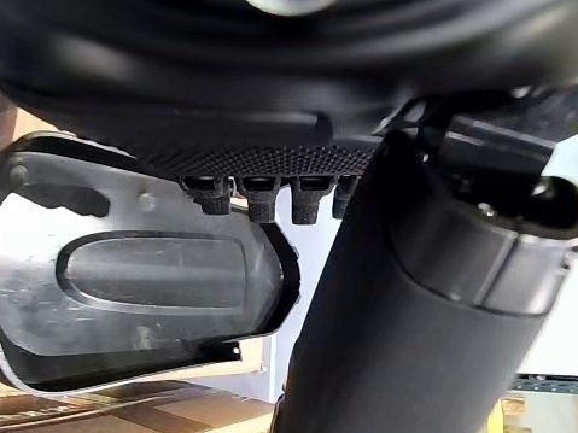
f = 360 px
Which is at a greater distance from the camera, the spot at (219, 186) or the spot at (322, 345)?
spot at (219, 186)
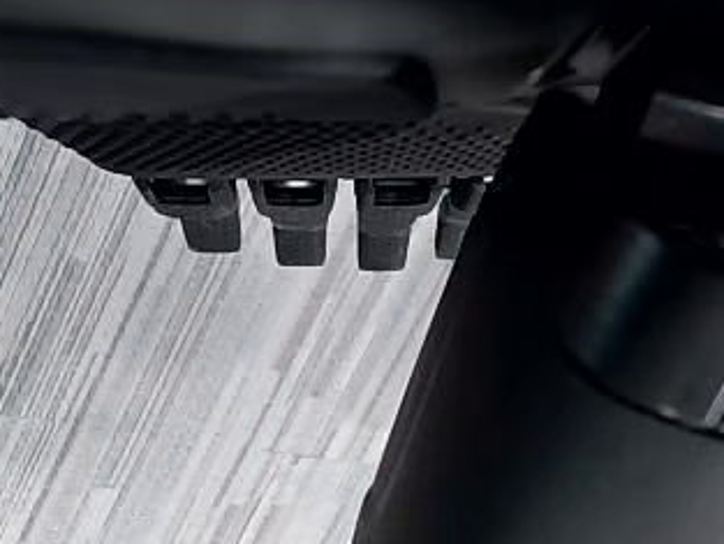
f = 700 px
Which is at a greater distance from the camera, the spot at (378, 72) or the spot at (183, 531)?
spot at (183, 531)
